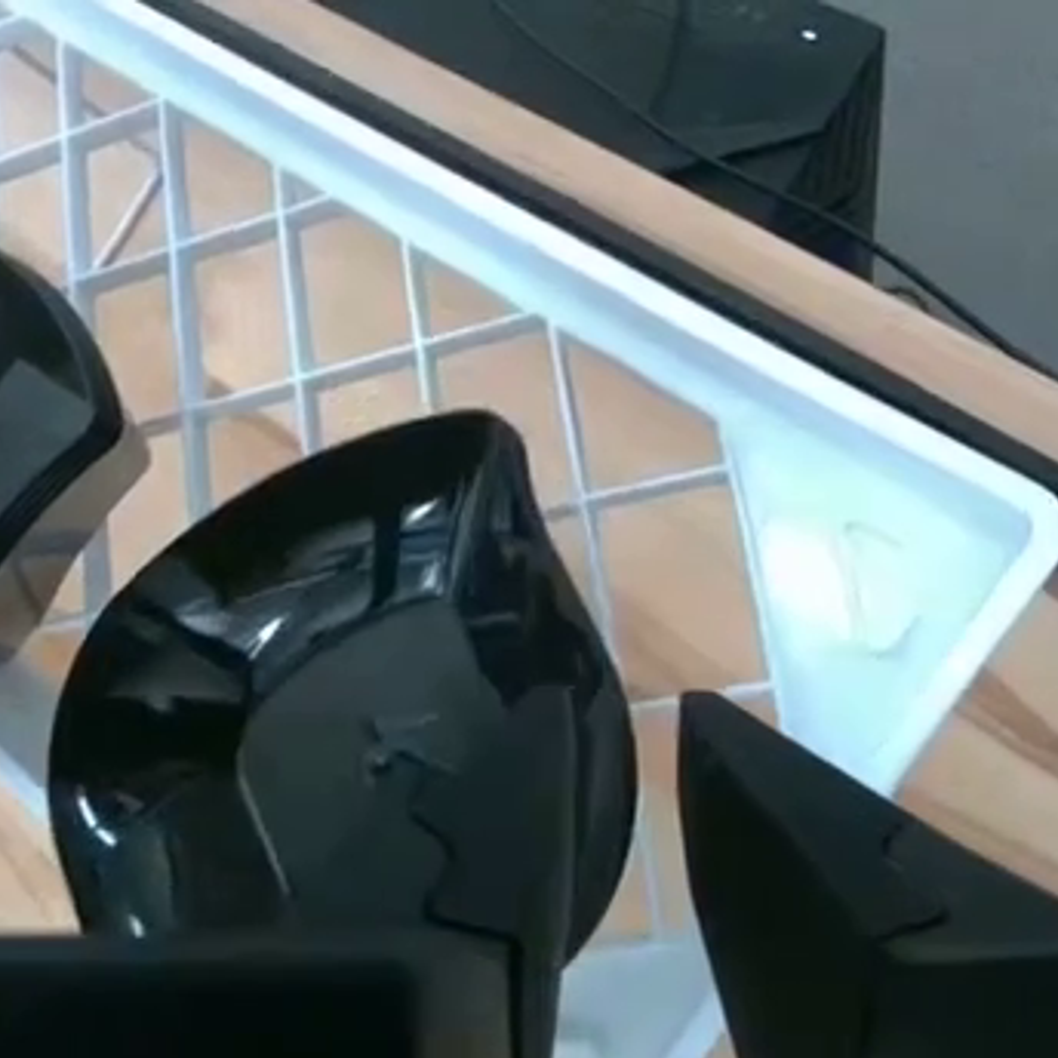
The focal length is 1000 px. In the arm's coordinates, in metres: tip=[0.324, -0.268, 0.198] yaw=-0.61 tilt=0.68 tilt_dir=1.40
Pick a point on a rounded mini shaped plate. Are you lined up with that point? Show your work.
Rounded mini shaped plate: at (361, 755)
Going straight down, the gripper lands at: (784, 778)
Error right in the picture ≈ -0.042 m
Error up in the picture ≈ 0.000 m
Picture right, in the arm's axes = (cos(yaw), sin(yaw)) = (cos(-0.61), sin(-0.61)) = (0.820, -0.573)
Picture up, in the arm's axes = (-sin(yaw), cos(yaw)) = (0.573, 0.820)
Move = error right × picture right + error up × picture up = -0.042 × (0.820, -0.573) + 0.000 × (0.573, 0.820) = (-0.034, 0.024) m
Target = tip + move = (0.324, -0.268) + (-0.034, 0.024) = (0.290, -0.244) m
Distance to move = √((-0.034)² + 0.024²) = 0.042 m
Lined up (within 0.02 m)? 0.042 ≥ 0.02, so no
